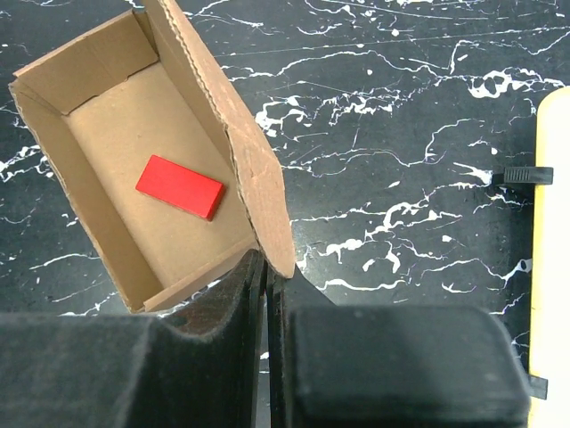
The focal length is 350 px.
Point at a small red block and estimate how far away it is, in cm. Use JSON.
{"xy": [165, 180], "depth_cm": 25.2}
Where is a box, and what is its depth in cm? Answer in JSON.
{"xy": [134, 91], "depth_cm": 27.8}
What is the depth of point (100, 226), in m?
0.226
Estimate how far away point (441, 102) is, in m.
0.303
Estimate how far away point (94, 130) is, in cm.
27.0
